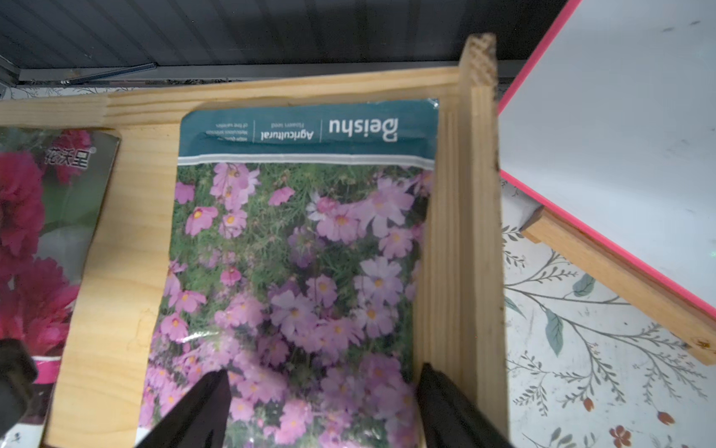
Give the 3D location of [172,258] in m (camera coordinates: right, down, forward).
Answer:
(-0.083, 0.014, 0.118)

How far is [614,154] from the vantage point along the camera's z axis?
21.8 centimetres

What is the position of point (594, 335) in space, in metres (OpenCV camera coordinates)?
(0.224, 0.099, 0.299)

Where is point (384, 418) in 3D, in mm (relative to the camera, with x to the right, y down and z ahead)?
(8, 60, 96)

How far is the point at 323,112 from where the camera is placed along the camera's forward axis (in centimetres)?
11.8

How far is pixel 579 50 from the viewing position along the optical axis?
0.633 ft

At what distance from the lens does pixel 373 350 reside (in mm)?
100

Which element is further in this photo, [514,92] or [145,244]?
[514,92]

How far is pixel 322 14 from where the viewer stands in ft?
1.11

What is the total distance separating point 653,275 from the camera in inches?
9.93

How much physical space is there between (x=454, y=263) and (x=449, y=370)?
3.2 cm

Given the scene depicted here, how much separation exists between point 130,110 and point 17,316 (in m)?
0.11

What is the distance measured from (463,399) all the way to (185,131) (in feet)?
0.49

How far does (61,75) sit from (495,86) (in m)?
0.69

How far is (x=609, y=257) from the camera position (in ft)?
0.83

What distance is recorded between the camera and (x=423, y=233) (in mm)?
105

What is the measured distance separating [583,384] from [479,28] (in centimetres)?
36.1

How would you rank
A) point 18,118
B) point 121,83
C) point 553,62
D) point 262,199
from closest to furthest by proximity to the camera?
point 262,199 → point 18,118 → point 553,62 → point 121,83

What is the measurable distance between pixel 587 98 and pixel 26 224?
343 mm

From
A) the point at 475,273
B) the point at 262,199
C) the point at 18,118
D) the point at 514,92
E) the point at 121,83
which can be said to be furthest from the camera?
the point at 121,83

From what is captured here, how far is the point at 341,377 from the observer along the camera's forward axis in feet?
0.33

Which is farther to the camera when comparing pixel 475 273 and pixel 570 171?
pixel 570 171

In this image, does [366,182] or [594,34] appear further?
[594,34]
